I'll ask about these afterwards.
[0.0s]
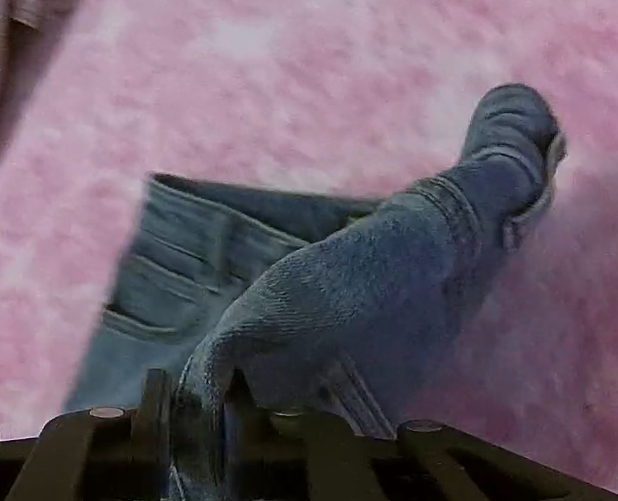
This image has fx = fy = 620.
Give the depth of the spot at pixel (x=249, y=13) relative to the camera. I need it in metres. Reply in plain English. 0.447 meters, roughly.
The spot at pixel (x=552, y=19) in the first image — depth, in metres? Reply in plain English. I'd estimate 0.293 meters.
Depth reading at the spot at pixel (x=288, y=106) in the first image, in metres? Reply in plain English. 0.397 meters or so.
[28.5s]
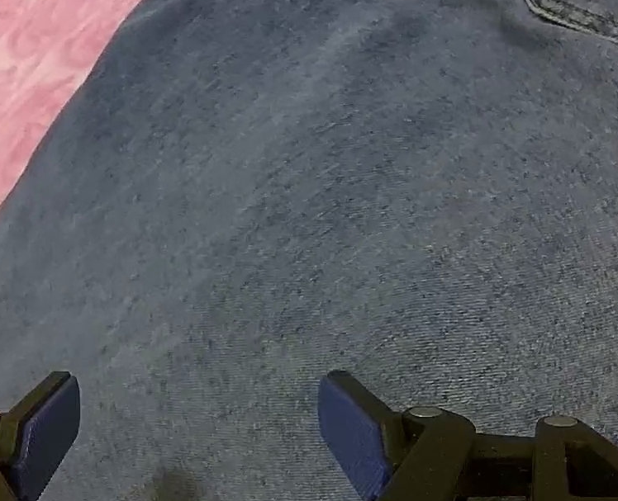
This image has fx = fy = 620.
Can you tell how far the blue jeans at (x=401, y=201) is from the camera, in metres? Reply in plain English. Close to 0.180 meters.
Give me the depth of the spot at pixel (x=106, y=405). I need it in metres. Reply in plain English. I'd estimate 0.185 meters.
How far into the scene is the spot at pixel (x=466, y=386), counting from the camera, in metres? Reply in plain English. Somewhere near 0.145 meters.
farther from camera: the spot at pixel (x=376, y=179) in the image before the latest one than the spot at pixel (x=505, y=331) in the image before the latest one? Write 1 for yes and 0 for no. 1
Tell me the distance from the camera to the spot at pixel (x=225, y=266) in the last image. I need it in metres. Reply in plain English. Somewhere near 0.194 meters.
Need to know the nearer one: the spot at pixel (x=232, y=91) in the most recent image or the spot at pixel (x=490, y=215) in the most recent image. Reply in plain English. Should be the spot at pixel (x=490, y=215) in the most recent image.
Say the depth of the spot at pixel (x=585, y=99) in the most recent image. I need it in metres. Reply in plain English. About 0.166 meters from the camera.
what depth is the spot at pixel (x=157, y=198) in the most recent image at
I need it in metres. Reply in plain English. That's 0.220 meters.
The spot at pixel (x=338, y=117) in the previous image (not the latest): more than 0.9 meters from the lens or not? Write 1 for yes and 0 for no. 0
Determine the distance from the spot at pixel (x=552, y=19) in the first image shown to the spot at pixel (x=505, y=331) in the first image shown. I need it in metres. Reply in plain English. About 0.162 meters apart.
